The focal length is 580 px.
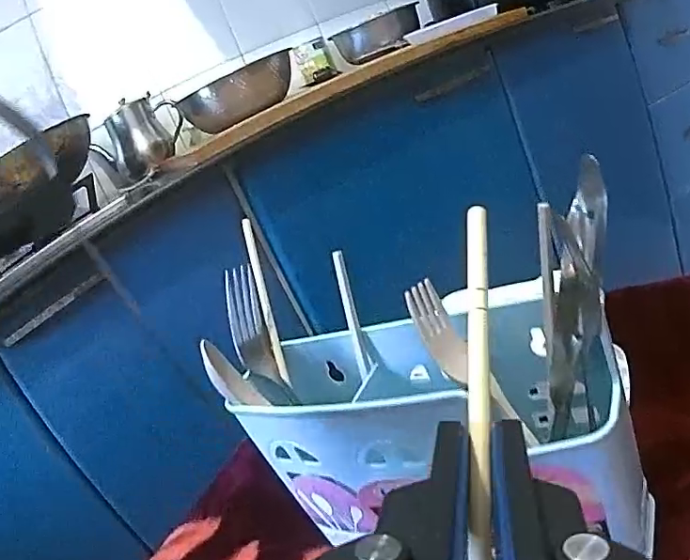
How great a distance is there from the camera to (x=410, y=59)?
2.602ft

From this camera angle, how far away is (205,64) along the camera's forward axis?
1.177 m

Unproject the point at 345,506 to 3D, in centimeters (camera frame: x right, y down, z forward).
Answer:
(-0.3, 11.7, 28.4)

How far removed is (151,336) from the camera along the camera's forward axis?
713mm

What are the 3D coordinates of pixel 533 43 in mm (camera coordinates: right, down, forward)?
(315, -421, 918)

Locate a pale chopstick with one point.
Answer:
[478,317]

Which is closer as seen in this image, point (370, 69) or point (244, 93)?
point (370, 69)

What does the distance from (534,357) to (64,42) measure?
1.166 metres

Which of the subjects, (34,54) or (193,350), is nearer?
(193,350)

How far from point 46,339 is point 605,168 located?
101.2cm

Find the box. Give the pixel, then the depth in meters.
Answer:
[595,467], 0.212 meters

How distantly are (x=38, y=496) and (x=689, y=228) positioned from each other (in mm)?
1427

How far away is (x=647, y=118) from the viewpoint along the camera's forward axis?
3.561 ft

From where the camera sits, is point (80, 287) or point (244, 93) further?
point (244, 93)

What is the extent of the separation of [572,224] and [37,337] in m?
0.645

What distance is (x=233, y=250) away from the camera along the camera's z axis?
2.451 feet

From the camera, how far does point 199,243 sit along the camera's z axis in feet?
2.381

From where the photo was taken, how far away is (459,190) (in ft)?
2.929

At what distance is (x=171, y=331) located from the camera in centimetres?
72.4
